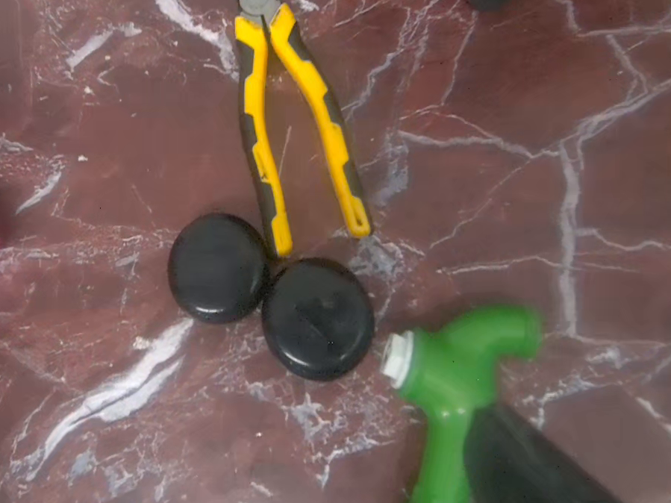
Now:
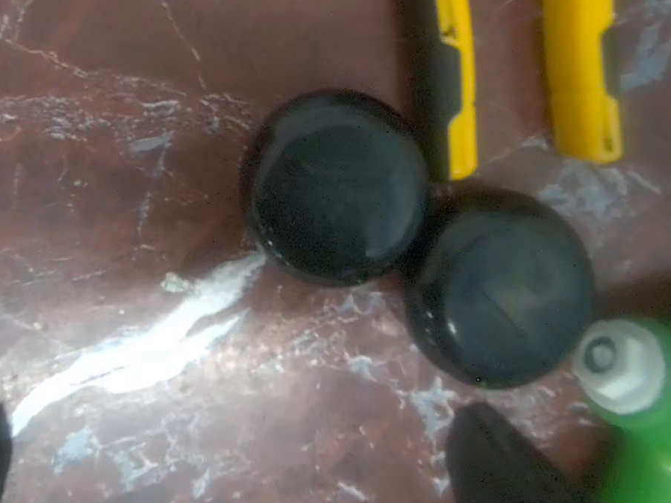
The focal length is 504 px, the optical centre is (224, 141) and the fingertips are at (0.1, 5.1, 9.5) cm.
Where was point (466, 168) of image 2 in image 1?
[285, 245]
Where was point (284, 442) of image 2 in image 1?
[212, 451]
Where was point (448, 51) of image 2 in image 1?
[264, 185]
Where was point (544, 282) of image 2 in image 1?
[332, 304]
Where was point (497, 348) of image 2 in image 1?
[311, 349]
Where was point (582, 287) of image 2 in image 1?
[364, 309]
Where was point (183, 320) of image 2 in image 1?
[146, 367]
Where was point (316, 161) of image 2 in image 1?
[199, 249]
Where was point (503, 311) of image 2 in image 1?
[311, 325]
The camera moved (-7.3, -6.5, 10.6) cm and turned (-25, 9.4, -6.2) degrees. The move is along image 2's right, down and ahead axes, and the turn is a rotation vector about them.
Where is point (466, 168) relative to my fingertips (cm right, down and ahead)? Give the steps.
Match in image 1: (285, 245)
Lens distortion: small
Corrected for the turn = (285, 245) rotated by (25, -9.4, 6.2) degrees = (201, 23)
Parallax in x = 201 − 466 = -265 px
Pixels from centre = 201 − 224 = -23 px
Depth = (focal length × move right − pixels from centre × move ahead) ÷ parallax = (504 × (-7.3) − (-23) × 10.6) ÷ (-265) = (-3679.2 − (-243.8)) ÷ (-265) = -3435.4 ÷ (-265) = 13.0 cm
Right of the camera = (x − centre x) × depth ÷ focal length = (466 − 224) × 13.0 ÷ 504 = 6.2 cm
Down from the camera = (y − centre y) × depth ÷ focal length = (168 − 141) × 13.0 ÷ 504 = 0.7 cm
From the fingertips = (right, down, depth) − fingertips = (6.2, 0.7, 13.0) − (0.1, 5.1, 9.5) = (6.1, -4.4, 3.5) cm
Between the fingers? no
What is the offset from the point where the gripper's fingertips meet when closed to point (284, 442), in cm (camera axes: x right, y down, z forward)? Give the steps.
Match in image 1: (212, 451)
Lens distortion: small
Corrected for the turn = (212, 451) rotated by (25, -9.4, 6.2) degrees = (116, 196)
Parallax in y = 196 − 442 = -246 px
Pixels from centre = 196 − 141 = 55 px
Depth = (focal length × move down − pixels from centre × move ahead) ÷ parallax = (504 × (-6.5) − 55 × 10.6) ÷ (-246) = (-3276 − 583) ÷ (-246) = -3859 ÷ (-246) = 15.7 cm
Right of the camera ≈ 1.9 cm
Down from the camera ≈ 8.8 cm
From the fingertips = (right, down, depth) − fingertips = (1.9, 8.8, 15.7) − (0.1, 5.1, 9.5) = (1.8, 3.7, 6.2) cm
Between the fingers? no
